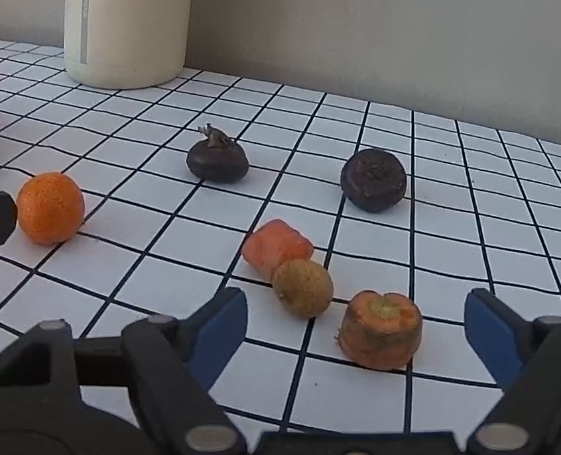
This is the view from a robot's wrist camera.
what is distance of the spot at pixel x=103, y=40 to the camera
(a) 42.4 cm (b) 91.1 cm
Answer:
a
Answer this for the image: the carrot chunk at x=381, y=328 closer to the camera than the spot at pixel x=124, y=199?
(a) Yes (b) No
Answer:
a
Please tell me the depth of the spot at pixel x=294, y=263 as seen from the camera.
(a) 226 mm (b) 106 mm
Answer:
a
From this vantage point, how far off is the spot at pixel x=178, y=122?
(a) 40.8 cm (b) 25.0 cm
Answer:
a
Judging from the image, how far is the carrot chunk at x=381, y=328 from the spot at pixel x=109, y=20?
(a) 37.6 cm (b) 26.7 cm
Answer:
a
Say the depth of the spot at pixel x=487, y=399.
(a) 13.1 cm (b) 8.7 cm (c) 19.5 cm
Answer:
c
